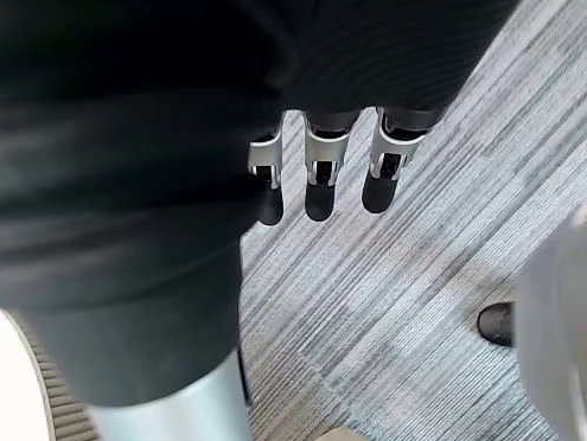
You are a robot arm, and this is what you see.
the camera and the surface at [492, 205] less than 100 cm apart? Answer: yes
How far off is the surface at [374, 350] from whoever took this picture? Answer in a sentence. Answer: In camera coordinates, the surface at [374, 350] has a depth of 57.7 cm.
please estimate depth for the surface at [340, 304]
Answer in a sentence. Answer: In camera coordinates, the surface at [340, 304] has a depth of 61.5 cm.
